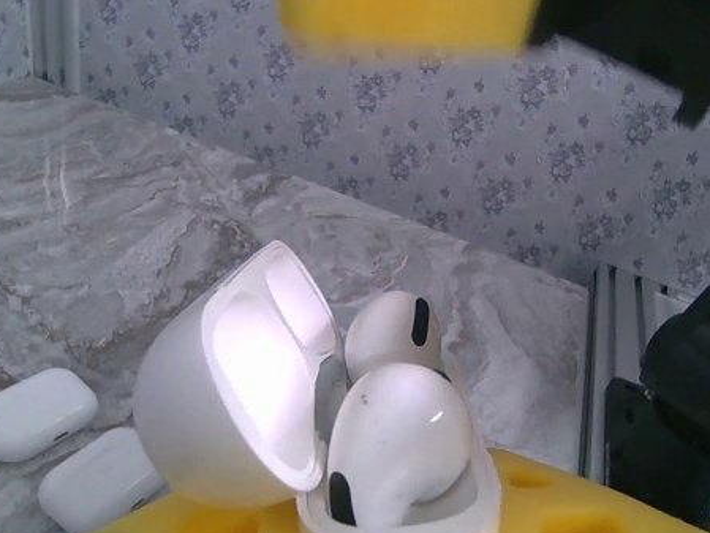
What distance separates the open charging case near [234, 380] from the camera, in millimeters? 61mm
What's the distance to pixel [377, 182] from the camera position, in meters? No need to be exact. 0.75m
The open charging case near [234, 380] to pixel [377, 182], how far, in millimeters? 699mm
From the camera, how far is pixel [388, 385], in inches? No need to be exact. 3in
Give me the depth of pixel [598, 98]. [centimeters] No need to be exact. 62cm
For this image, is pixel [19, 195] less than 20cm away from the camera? no
